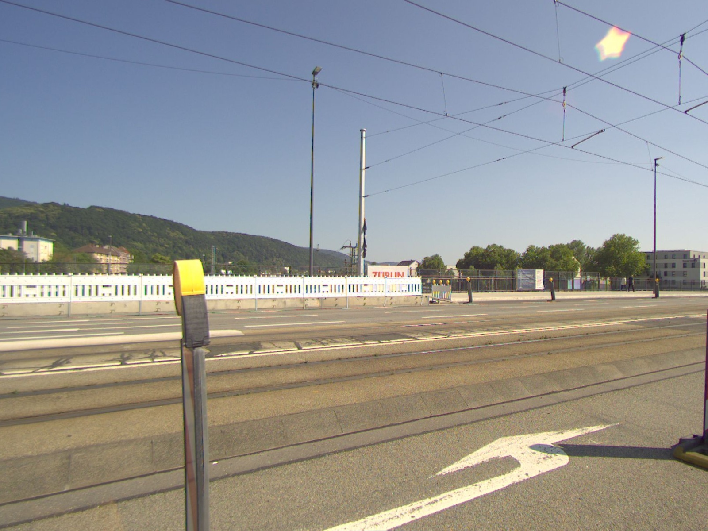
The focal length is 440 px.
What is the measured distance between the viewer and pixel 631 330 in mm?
9252

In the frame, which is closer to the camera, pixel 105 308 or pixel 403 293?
pixel 105 308

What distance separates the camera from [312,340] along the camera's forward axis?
26.2 feet

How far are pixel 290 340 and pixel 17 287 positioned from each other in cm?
1275

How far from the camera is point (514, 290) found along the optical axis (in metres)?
33.3

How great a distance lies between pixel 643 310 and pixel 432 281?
43.1 ft

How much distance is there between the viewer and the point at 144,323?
12679mm

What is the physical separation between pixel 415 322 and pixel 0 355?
304 inches

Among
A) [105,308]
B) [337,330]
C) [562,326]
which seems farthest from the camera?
[105,308]

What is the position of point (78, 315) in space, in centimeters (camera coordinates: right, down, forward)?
(-920, 162, 1529)

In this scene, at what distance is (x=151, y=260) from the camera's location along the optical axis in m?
25.0

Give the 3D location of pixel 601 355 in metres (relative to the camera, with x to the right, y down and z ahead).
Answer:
(3.81, 1.32, 6.46)

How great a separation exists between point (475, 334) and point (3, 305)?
50.8 feet

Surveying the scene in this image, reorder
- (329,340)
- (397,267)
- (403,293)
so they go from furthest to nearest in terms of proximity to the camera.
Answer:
1. (397,267)
2. (403,293)
3. (329,340)

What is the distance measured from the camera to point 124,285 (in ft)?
55.7

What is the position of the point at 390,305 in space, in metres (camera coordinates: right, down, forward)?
(1.72, 1.77, 20.11)

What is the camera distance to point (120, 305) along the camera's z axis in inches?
658

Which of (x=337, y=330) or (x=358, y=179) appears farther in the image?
(x=358, y=179)

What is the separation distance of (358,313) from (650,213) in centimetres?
3721

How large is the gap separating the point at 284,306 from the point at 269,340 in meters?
11.7

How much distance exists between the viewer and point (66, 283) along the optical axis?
53.0 ft

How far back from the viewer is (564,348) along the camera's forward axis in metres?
7.13
